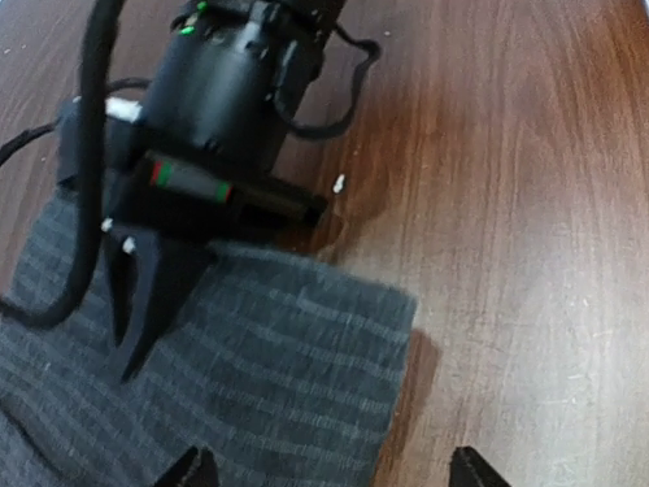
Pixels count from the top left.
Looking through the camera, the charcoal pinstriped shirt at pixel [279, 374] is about 5.9 inches away.
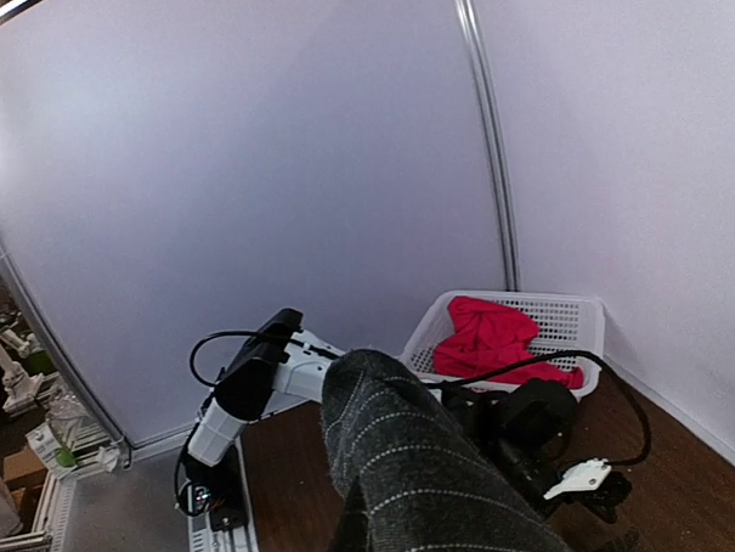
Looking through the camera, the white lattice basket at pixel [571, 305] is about 29.4 inches away.
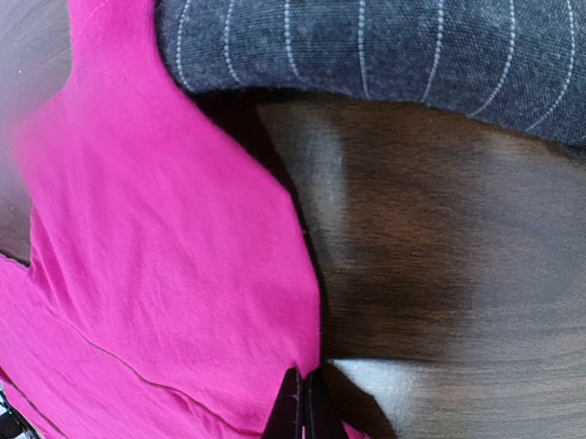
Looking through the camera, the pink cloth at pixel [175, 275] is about 4.2 inches away.
